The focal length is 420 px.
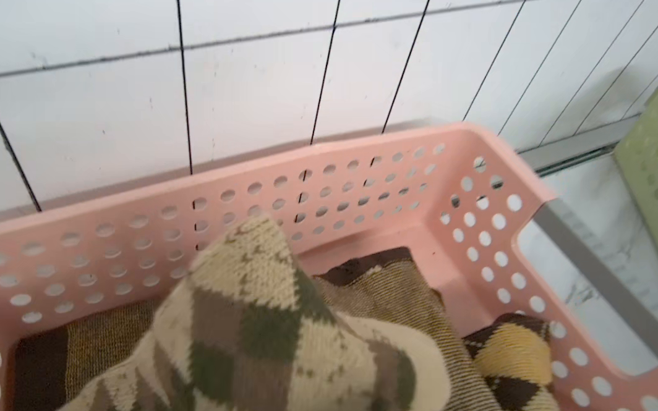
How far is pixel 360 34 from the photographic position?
0.728ft

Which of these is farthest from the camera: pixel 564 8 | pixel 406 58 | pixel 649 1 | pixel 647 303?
pixel 649 1

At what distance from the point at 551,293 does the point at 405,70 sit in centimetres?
14.0

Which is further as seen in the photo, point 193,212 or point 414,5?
point 414,5

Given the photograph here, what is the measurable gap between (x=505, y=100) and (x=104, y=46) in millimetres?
297

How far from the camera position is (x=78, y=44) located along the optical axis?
0.149 metres

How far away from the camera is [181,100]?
0.192 meters

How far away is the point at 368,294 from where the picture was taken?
0.219m

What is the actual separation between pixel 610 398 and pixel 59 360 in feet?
0.875

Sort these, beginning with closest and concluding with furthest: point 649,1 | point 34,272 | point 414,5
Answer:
1. point 34,272
2. point 414,5
3. point 649,1

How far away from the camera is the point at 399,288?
21.9 cm

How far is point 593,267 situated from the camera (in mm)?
215

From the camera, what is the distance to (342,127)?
26.6 cm

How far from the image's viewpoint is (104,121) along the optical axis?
177 millimetres

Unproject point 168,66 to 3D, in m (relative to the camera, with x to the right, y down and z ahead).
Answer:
(-0.071, -0.058, 0.176)

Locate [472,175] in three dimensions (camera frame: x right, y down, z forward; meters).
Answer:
(0.085, -0.017, 0.267)

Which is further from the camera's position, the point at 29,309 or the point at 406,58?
the point at 406,58

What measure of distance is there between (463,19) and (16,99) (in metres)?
0.236

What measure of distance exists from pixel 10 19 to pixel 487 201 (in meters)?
0.252

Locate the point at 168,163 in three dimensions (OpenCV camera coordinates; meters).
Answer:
(-0.085, -0.021, 0.212)

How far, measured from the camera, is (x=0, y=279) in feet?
0.550

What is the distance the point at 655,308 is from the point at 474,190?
0.322 ft

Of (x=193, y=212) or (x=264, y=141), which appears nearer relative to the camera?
(x=193, y=212)
